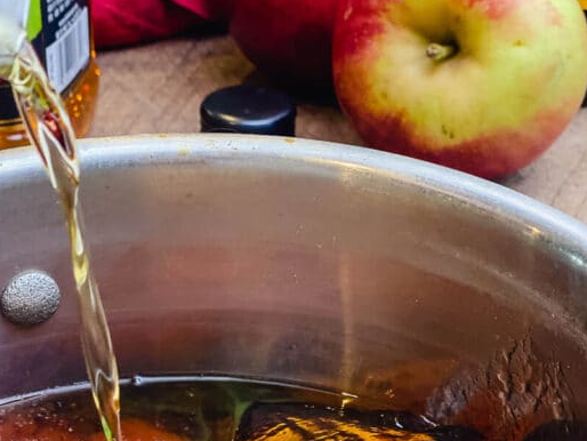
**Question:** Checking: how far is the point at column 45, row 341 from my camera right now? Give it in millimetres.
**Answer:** 565 millimetres

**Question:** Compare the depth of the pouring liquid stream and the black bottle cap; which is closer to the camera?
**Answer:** the pouring liquid stream

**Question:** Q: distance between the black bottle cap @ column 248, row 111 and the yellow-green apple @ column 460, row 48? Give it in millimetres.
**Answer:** 67 millimetres

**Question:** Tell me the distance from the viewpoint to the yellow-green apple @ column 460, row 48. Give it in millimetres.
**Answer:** 624 millimetres

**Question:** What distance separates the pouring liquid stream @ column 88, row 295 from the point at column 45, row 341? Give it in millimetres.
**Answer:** 53 millimetres

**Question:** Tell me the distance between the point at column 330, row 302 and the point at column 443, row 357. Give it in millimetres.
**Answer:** 35 millimetres

